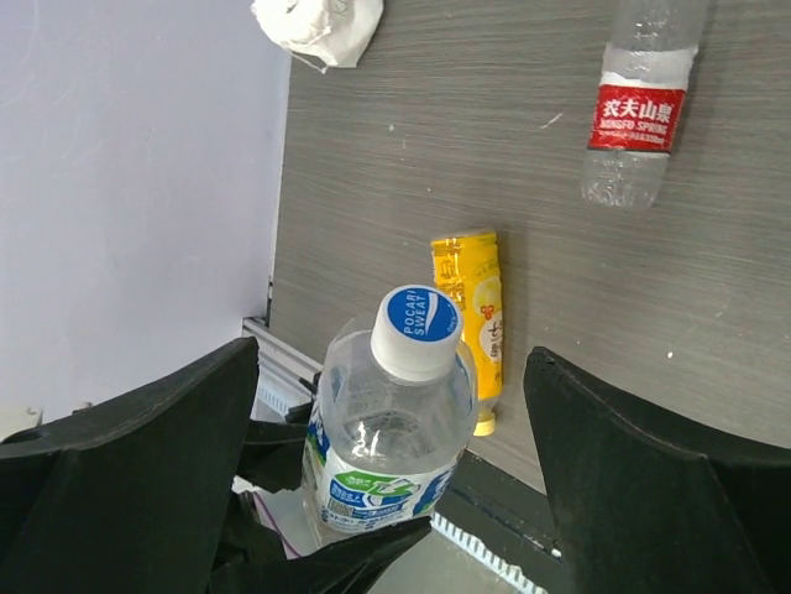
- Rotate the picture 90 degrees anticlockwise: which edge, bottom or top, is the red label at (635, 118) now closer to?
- Top.
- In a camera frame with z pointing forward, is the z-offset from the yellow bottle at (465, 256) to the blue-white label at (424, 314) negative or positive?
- Negative.
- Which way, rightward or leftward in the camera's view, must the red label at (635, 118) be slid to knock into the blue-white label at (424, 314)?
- Leftward.
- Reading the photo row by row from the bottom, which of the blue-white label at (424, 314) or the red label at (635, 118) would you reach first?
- The blue-white label.
